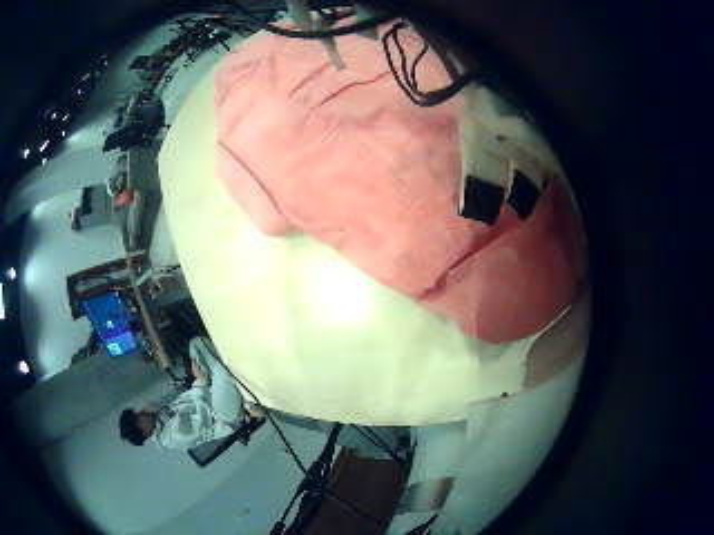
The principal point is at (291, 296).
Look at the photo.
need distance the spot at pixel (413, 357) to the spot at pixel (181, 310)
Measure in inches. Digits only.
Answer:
83.2
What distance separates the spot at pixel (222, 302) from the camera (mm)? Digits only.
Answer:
293
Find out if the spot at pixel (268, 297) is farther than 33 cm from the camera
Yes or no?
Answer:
No.
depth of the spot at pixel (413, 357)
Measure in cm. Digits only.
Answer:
13.7
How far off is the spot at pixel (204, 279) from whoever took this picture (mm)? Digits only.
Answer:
308
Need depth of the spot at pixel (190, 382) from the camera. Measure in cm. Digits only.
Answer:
138.2
